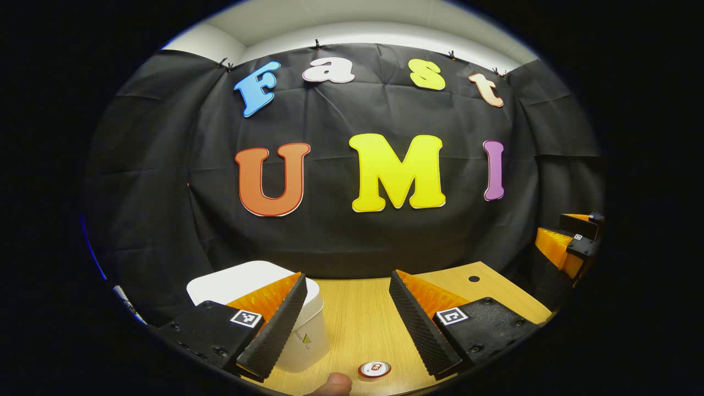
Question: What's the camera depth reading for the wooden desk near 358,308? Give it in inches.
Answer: 18.6

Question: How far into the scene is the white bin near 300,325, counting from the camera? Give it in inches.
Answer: 7.2

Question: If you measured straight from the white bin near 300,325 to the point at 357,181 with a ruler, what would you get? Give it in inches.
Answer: 19.4

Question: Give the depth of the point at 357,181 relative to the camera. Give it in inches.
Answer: 22.9

